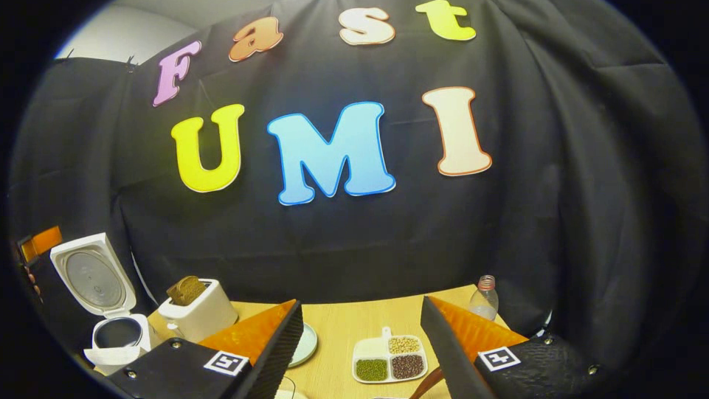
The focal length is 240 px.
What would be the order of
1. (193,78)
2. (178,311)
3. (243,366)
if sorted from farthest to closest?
(193,78) → (178,311) → (243,366)

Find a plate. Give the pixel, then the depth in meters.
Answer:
(305,346), 0.530 meters

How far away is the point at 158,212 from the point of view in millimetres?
768

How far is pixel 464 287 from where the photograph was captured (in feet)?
2.398

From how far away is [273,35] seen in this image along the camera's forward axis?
71.9cm

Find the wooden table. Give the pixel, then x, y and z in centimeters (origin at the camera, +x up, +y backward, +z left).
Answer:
(341,382), at (-47.8, -39.5, 3.1)

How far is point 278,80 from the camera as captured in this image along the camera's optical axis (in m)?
0.730

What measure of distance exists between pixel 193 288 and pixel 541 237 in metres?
1.218

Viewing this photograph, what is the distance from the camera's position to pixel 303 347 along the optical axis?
0.528 m

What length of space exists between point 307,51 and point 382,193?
0.666 meters

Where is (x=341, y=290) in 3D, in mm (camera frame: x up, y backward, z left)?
(-363, -777, 45)

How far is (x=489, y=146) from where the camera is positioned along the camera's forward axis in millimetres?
720

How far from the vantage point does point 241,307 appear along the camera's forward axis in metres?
0.759

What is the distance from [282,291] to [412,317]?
18.48 inches

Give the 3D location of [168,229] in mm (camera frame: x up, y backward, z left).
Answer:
(-135, -774, 785)

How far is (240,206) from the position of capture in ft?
2.515

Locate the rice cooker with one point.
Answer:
(118, 335)

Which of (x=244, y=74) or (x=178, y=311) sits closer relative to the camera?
(x=178, y=311)

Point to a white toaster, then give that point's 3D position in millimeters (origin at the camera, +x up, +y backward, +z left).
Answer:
(198,310), at (-350, -498, 442)

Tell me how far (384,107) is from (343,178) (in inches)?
11.75

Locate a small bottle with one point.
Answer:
(486, 298)

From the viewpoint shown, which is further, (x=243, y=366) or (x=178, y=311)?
(x=178, y=311)
